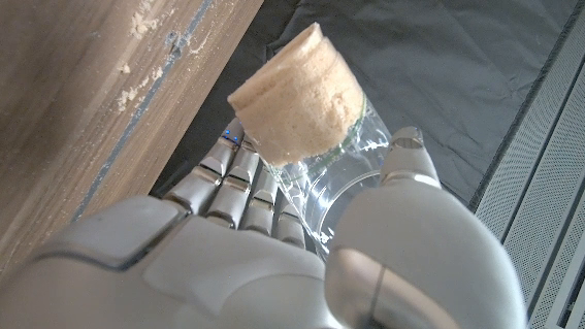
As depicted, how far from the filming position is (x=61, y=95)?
0.148m

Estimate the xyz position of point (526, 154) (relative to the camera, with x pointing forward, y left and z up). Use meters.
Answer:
(1.142, -1.119, 0.042)

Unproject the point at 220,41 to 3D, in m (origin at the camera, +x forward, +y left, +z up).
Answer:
(0.412, 0.128, 0.200)

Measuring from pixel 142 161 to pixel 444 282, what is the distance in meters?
0.417

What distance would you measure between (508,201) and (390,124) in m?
0.957

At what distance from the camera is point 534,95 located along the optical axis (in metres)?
0.814

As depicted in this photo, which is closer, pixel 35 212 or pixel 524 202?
pixel 35 212

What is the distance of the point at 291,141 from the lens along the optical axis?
10.2 centimetres

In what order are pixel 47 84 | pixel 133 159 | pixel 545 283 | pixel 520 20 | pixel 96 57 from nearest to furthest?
pixel 47 84
pixel 96 57
pixel 133 159
pixel 520 20
pixel 545 283

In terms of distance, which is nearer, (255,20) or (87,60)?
(87,60)

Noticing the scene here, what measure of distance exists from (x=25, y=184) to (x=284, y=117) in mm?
199

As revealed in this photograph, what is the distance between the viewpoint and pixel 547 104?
1.168m

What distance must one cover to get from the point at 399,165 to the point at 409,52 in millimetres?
716

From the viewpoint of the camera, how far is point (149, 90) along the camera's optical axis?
25.8cm

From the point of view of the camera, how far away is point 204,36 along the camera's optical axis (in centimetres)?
33.0

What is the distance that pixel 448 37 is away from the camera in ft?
2.332

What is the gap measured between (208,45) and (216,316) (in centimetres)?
39.4

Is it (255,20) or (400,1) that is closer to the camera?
(255,20)

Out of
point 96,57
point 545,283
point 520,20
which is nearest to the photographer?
point 96,57

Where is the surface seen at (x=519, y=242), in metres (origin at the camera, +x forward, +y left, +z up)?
(1.131, -1.095, -0.353)

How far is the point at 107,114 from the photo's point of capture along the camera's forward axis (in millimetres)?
206

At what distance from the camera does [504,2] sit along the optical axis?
30.04 inches

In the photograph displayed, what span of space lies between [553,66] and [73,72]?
1.258 meters
